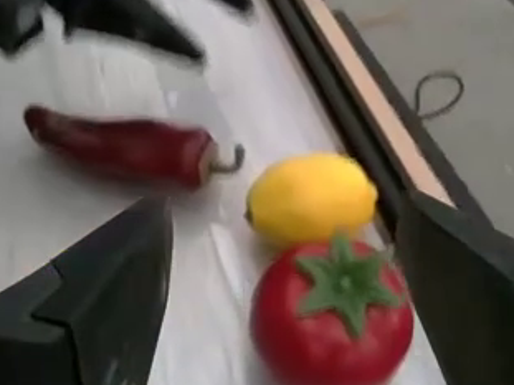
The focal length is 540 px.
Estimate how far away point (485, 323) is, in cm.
7.6
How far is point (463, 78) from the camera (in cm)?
164.7
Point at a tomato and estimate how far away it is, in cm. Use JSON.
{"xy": [331, 303], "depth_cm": 21.2}
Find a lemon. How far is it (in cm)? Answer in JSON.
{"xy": [313, 195], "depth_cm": 26.7}
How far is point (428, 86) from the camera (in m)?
1.623
